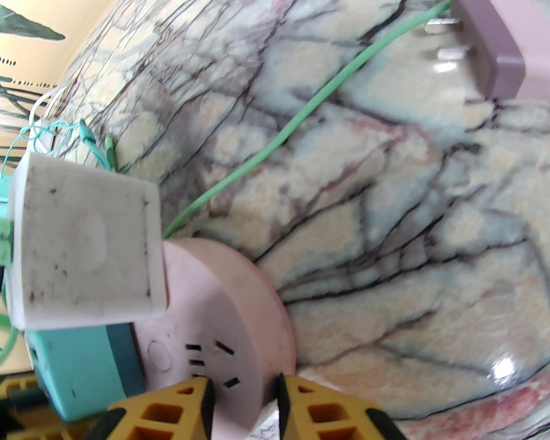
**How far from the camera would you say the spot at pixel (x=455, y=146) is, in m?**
0.075 metres

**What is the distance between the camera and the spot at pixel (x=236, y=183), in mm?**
128 millimetres

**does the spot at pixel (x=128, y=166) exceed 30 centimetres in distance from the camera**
no

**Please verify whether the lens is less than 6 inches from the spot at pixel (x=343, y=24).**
yes

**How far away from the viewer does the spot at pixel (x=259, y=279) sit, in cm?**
10.8 centimetres

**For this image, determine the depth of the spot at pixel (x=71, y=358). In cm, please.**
8.3 centimetres

